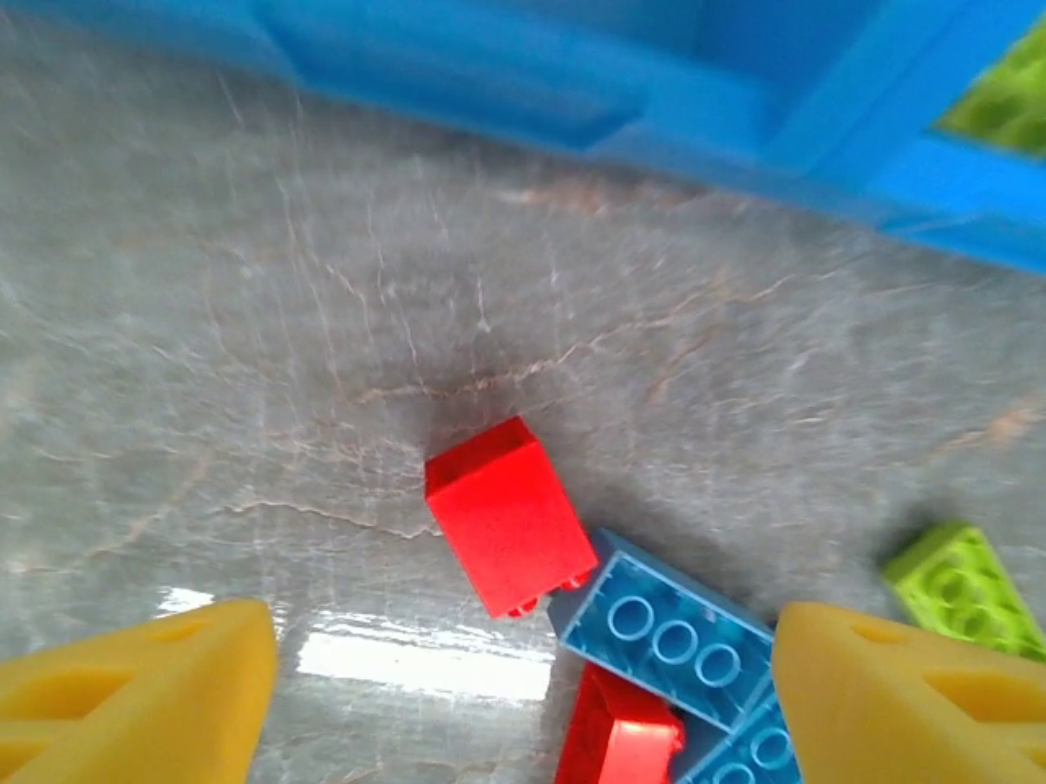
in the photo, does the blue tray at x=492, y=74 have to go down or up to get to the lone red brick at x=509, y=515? Down.
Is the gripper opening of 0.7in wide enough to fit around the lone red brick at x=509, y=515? No.
